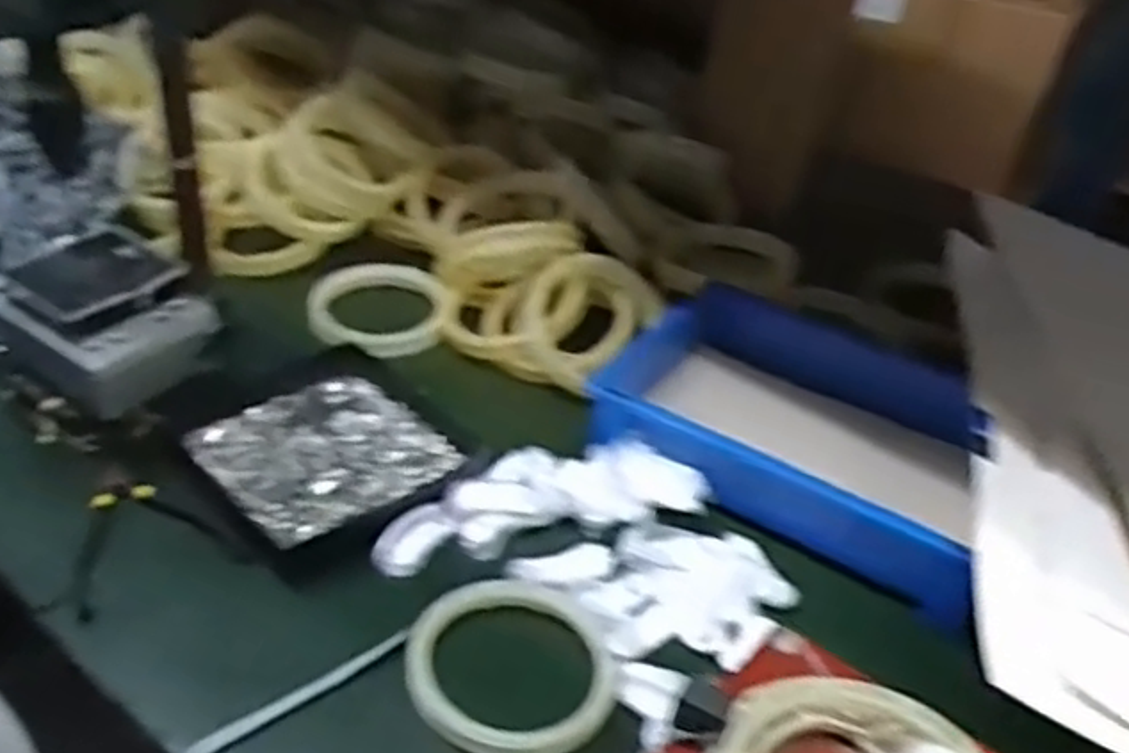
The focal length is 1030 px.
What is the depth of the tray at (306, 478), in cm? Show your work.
Edges: (229, 527), (418, 395)
Physical span: about 17.5 cm
Apparent span = sqrt((418 - 229)^2 + (527 - 395)^2) = 231 px
Distance from the camera = focal length * physical span / apparent span = 1030 * 17.5 / 231 = 78.0 cm
